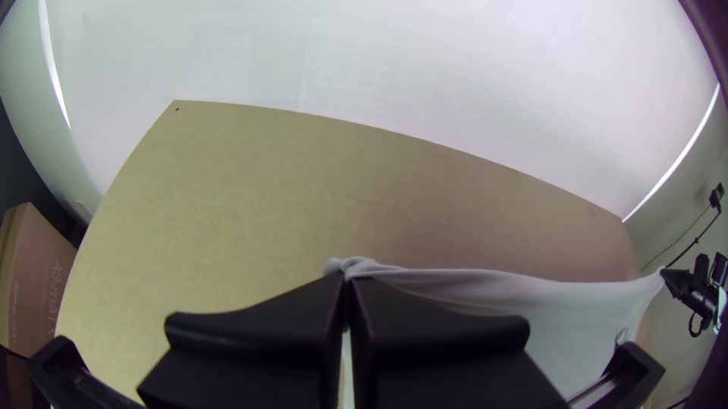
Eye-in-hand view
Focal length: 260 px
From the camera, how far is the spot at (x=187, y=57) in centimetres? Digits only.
27.9
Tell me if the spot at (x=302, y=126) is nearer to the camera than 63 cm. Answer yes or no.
Yes
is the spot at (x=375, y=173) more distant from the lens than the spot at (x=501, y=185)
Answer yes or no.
No
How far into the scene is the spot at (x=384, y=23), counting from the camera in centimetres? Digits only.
25.7
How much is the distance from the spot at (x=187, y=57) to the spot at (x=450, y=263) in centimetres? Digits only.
44.0
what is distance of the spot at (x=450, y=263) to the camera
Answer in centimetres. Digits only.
26.4
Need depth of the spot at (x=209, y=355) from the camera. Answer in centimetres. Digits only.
4.1
